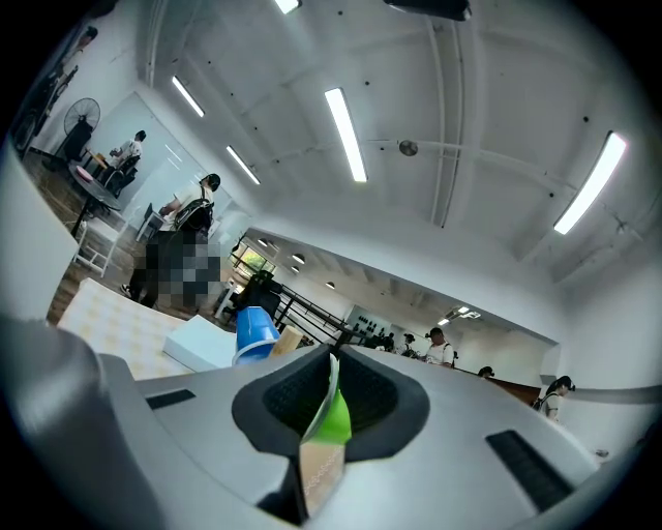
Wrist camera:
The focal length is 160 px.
Which of the two, the spot at pixel column 323, row 160 or the blue cup at column 251, row 333, is further from the camera?
A: the blue cup at column 251, row 333 B: the spot at pixel column 323, row 160
Answer: B
Could you estimate how far the spot at pixel column 440, row 152 is from the camera?
A: 2.55 m B: 1.67 m C: 1.09 m D: 3.90 m
Answer: B
What is the depth value of the spot at pixel column 309, row 230?
A: 0.54 m B: 3.96 m C: 2.04 m D: 1.05 m
Answer: B
Figure out whether the spot at pixel column 314, row 355 or the spot at pixel column 374, row 129 is nearer the camera.
A: the spot at pixel column 374, row 129 B: the spot at pixel column 314, row 355
Answer: B
I'd like the distance from the camera to the spot at pixel column 430, row 221.
A: 0.54 m B: 2.89 m C: 0.95 m D: 1.66 m
Answer: B
Give me the range from the camera to the spot at pixel column 309, row 183.
A: 11.29 m B: 4.20 m C: 2.56 m D: 6.88 m
Answer: B
